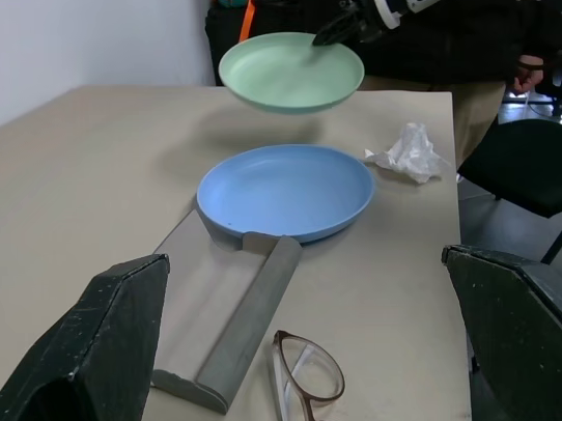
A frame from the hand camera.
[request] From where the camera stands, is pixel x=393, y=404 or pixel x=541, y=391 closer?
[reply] pixel x=541, y=391
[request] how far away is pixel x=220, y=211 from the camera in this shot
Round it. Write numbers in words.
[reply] forty-two centimetres
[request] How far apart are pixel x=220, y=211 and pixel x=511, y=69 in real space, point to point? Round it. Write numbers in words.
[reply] seventy-eight centimetres
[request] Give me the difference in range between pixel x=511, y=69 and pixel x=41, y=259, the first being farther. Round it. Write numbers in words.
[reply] fifty-two centimetres
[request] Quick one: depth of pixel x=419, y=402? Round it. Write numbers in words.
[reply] twenty-five centimetres
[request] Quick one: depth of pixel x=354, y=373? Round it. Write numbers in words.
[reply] twenty-seven centimetres
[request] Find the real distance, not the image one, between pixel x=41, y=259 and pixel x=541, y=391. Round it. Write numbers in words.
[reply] forty centimetres
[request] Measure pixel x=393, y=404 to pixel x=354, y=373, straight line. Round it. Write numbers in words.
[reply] three centimetres
